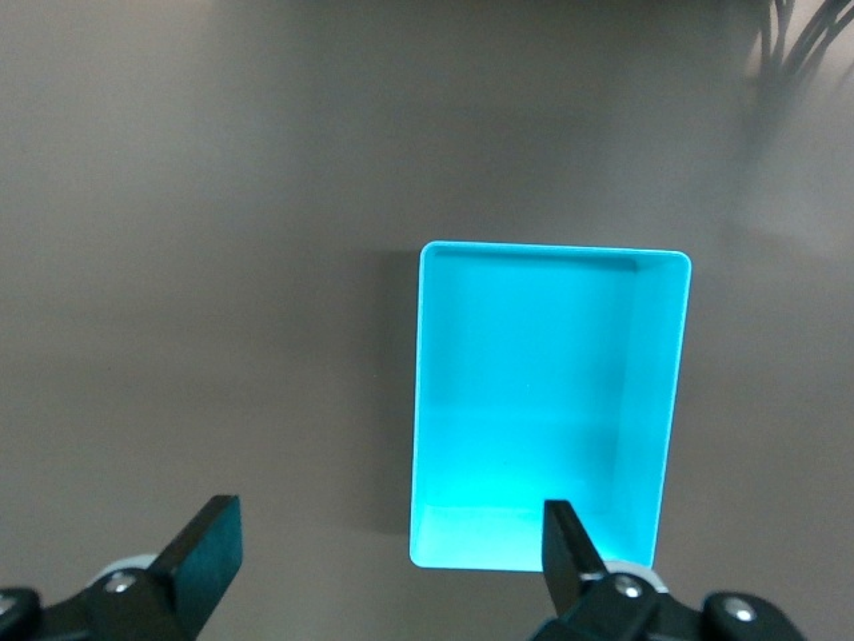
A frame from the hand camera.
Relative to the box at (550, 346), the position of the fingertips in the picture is lower.
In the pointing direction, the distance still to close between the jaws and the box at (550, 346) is 16.0 in.
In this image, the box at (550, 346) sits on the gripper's right.
